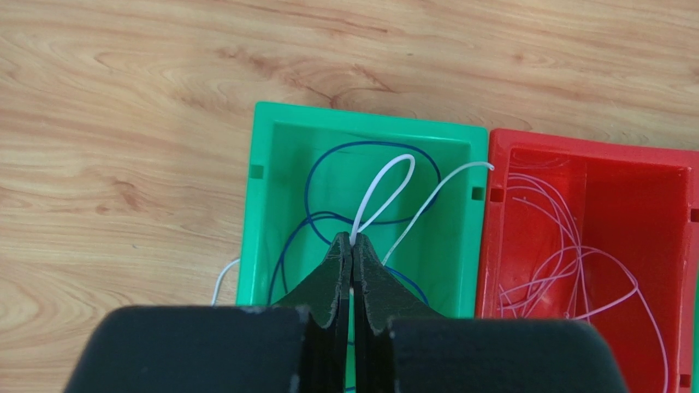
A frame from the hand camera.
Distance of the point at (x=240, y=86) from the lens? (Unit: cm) About 25.2 centimetres.
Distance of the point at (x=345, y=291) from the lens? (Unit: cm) About 8.9 centimetres.
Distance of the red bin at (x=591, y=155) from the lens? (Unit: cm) About 18.5 centimetres.
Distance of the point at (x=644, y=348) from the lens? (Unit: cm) About 20.3 centimetres.
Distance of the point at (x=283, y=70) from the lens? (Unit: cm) About 25.4 centimetres.
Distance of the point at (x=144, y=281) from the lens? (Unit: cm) About 24.5 centimetres.
